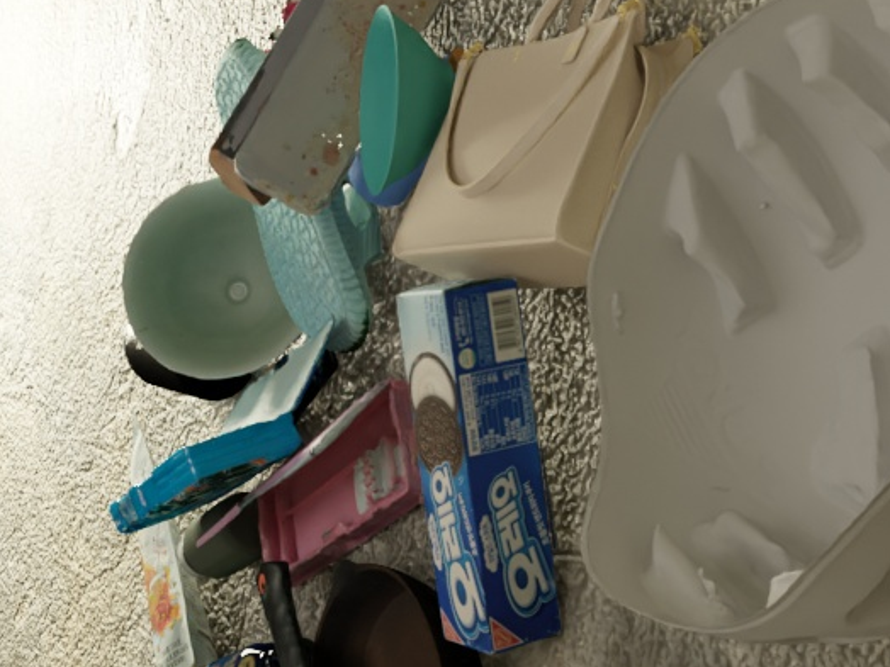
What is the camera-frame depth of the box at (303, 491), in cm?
117.8
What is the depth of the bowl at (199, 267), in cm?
130.3
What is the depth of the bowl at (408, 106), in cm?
102.7
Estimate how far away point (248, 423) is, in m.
1.20
